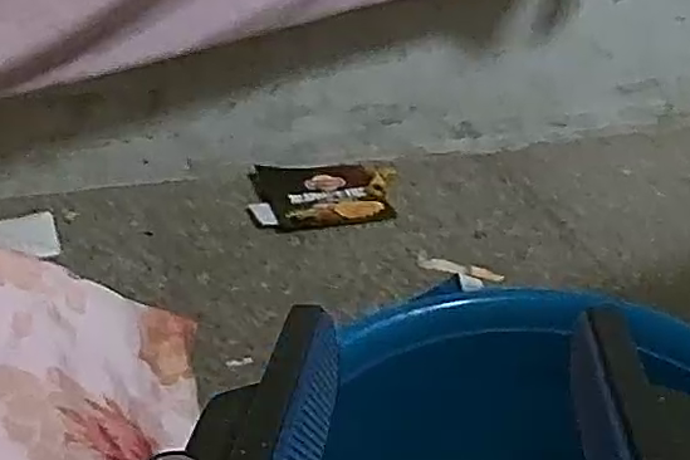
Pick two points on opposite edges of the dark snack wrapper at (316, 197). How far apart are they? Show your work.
True size ≈ 21.6 cm
Edges: (253, 199), (391, 196)
Size in the image = √((391 − 253)² + (199 − 196)²) = 138 px
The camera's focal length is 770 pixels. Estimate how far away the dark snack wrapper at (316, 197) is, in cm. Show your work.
Distance = focal length × true size / size in the image = 770 × 21.6 / 138 = 120.5 cm
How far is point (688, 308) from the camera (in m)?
1.102
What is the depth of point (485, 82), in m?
1.316
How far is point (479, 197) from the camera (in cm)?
126.4
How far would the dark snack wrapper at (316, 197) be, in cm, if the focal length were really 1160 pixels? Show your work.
Distance = focal length × true size / size in the image = 1160 × 21.6 / 138 = 181.6 cm
